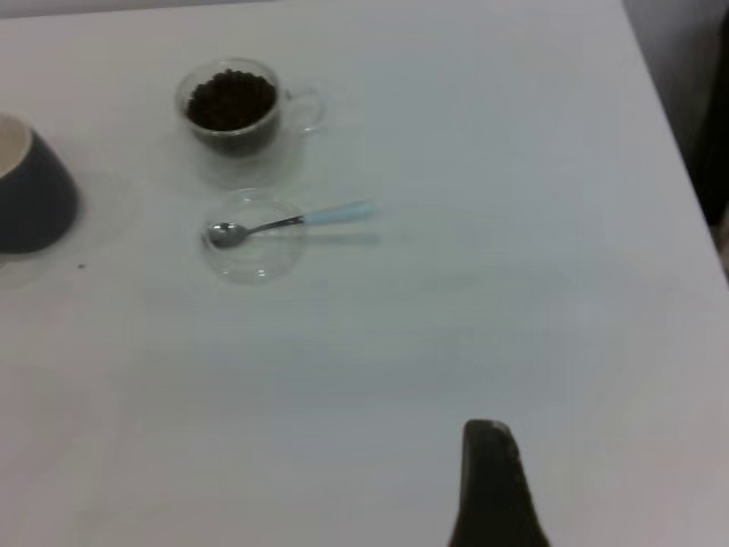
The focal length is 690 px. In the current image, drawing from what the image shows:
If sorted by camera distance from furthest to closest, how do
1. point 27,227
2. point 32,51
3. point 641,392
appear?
point 32,51, point 27,227, point 641,392

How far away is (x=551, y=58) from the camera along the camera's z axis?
0.673 meters

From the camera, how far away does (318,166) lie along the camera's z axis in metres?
0.615

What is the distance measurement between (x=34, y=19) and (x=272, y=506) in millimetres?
586

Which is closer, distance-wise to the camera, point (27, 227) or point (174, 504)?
point (174, 504)

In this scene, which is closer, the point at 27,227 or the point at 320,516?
the point at 320,516

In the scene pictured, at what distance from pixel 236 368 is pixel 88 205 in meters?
0.214

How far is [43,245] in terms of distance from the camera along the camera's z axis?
57.1 centimetres

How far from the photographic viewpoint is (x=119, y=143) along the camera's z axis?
0.642 m

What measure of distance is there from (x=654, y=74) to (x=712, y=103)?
8.1 centimetres

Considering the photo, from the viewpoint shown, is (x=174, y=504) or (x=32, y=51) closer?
(x=174, y=504)

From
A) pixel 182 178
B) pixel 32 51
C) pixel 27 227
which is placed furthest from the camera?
pixel 32 51

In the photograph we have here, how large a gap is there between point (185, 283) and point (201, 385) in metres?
0.092

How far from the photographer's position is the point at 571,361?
1.650 ft

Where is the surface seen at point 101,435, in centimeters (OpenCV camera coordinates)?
(-18.1, 11.0, 49.3)

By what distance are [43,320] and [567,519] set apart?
41.1 centimetres

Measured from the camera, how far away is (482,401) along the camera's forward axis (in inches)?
19.31

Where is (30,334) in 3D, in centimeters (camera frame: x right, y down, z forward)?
(-25.4, 4.2, 54.1)

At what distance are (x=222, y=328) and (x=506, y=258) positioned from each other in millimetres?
230

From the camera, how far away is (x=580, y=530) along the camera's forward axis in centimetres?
44.1

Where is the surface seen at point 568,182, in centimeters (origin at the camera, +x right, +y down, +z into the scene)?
(17.9, -8.3, 59.1)

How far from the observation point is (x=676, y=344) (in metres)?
0.506

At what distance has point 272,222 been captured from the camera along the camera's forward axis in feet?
1.911
